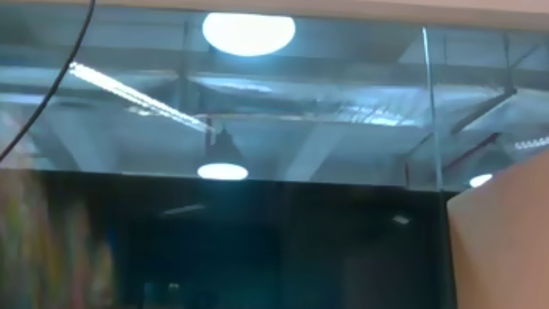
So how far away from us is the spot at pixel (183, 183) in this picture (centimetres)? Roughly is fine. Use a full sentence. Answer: Relative to the camera, the spot at pixel (183, 183) sits at a depth of 120 centimetres.
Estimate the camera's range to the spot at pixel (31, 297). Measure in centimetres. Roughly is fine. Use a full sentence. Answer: Measured from the camera, the spot at pixel (31, 297) is 107 centimetres away.
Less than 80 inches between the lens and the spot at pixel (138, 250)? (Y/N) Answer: Y
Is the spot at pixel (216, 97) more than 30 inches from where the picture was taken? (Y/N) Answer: Y
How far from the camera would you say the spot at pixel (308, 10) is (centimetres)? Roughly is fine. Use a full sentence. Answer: The estimated depth of the spot at pixel (308, 10) from the camera is 124 centimetres.
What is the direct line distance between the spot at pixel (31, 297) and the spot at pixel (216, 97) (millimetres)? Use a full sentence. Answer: The Euclidean distance from the spot at pixel (31, 297) to the spot at pixel (216, 97) measures 652 millimetres.
